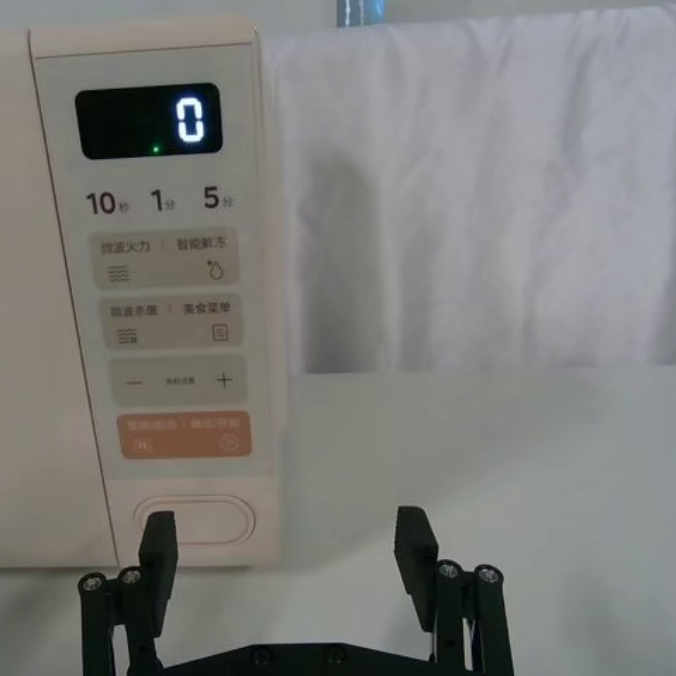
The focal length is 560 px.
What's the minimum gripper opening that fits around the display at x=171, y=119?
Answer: Roughly 2.3 cm
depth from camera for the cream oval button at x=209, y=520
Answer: Roughly 26.1 cm
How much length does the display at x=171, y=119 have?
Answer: Roughly 5.1 cm
